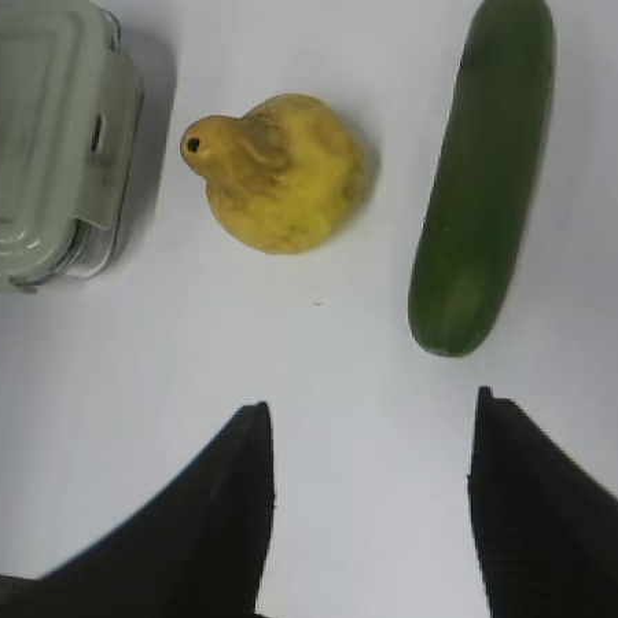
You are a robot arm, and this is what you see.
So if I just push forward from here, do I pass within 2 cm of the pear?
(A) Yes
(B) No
(B)
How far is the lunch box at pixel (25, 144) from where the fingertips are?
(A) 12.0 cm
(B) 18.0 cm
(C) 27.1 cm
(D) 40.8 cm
(C)
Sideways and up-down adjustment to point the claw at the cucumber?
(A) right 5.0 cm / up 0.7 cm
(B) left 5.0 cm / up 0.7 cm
(A)
